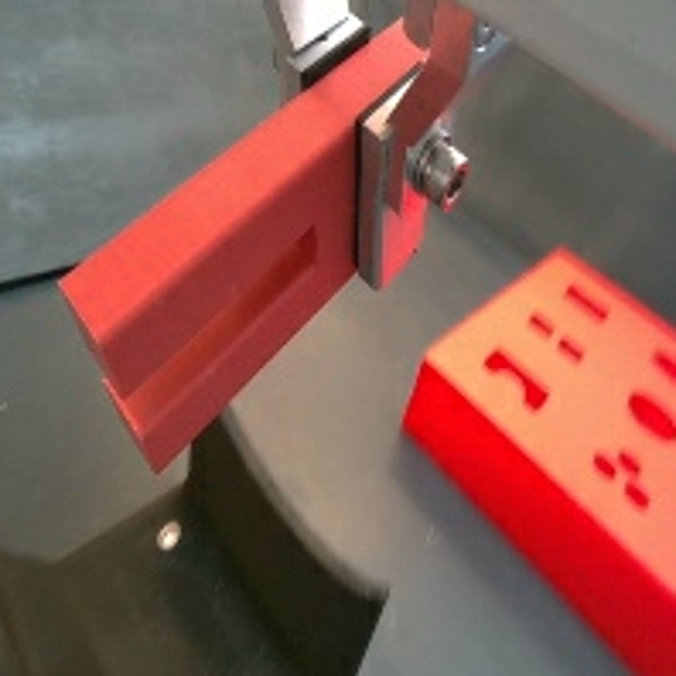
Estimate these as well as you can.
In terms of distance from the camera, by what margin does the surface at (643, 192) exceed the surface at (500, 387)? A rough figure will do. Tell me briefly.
Close to 16 centimetres.
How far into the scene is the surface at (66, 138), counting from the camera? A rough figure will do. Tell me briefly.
38 centimetres or so.
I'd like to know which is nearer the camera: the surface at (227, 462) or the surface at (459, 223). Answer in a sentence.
The nearer one is the surface at (227, 462).
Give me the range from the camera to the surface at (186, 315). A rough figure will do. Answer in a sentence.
It's roughly 10 centimetres from the lens.
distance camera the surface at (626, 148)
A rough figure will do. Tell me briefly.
51 centimetres from the camera.
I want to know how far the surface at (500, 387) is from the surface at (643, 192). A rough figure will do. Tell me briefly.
approx 28 centimetres
